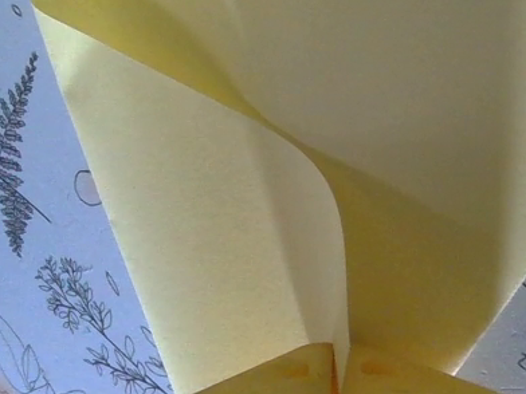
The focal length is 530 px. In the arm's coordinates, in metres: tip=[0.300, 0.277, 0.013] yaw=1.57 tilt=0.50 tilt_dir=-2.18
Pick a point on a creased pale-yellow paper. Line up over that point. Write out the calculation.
Creased pale-yellow paper: at (353, 71)
Where the gripper would land: (337, 364)
Error right in the picture ≈ 0.005 m
Error up in the picture ≈ 0.052 m
Picture right, in the arm's axes = (cos(yaw), sin(yaw)) = (cos(1.57), sin(1.57)) = (0.001, 1.000)
Picture up, in the arm's axes = (-sin(yaw), cos(yaw)) = (-1.000, 0.001)
Move = error right × picture right + error up × picture up = 0.005 × (0.001, 1.000) + 0.052 × (-1.000, 0.001) = (-0.052, 0.005) m
Target = tip + move = (0.300, 0.277) + (-0.052, 0.005) = (0.248, 0.282) m
Distance to move = √((-0.052)² + 0.005²) = 0.052 m
Lined up before the move (within 0.02 m)? 0.052 ≥ 0.02, so no
